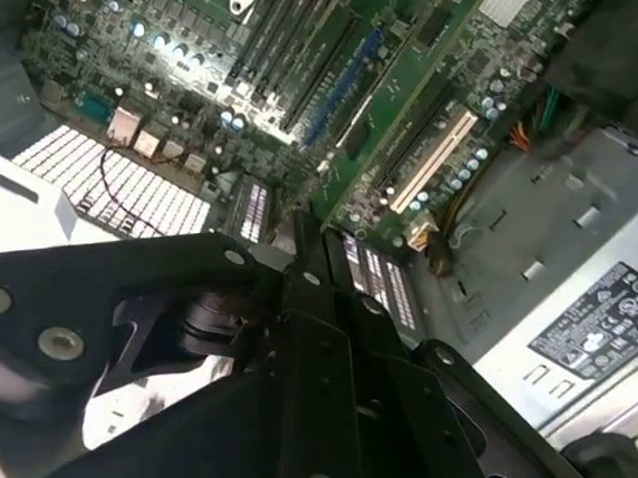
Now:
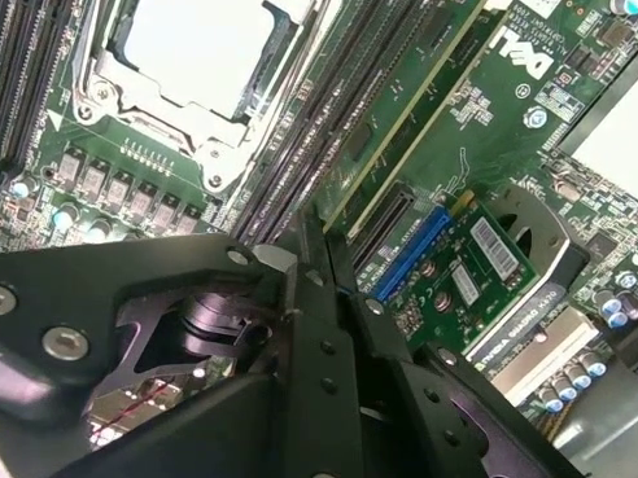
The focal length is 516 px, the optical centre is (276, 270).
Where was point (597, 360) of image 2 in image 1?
[480, 146]
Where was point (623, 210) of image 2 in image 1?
[491, 34]
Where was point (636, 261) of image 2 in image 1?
[502, 73]
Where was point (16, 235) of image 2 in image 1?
[103, 45]
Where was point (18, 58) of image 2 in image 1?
out of view
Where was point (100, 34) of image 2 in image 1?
out of view
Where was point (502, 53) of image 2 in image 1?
out of view
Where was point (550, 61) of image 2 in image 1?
out of view
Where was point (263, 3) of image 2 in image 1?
out of view
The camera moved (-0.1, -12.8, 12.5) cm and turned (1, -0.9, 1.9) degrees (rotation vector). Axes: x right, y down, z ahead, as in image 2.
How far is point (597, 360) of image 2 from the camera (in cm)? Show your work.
In image 1: (480, 146)
Lens distortion: small
Without the rotation = (480, 146) rotated by (-1, 0.9, -1.9) degrees = (484, 148)
Disparity in y = 148 − 360 = -212 px
Pixels from centre = 148 − 270 = -122 px
Depth = (focal length × move down − pixels from centre × move ahead) / disparity = (516 × (-12.8) − (-122) × 12.5) / (-212) = (-6604.8 − (-1525)) / (-212) = -5079.8 / (-212) = 24.0 cm
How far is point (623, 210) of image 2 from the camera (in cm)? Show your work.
In image 1: (491, 34)
Lens distortion: small
Without the rotation = (491, 34) rotated by (-1, 0.9, -1.9) degrees = (491, 36)
Disparity in y = 36 − 210 = -174 px
Pixels from centre = 36 − 270 = -234 px
Depth = (focal length × move down − pixels from centre × move ahead) / disparity = (516 × (-12.8) − (-234) × 12.5) / (-174) = (-6604.8 − (-2925)) / (-174) = -3679.8 / (-174) = 21.1 cm
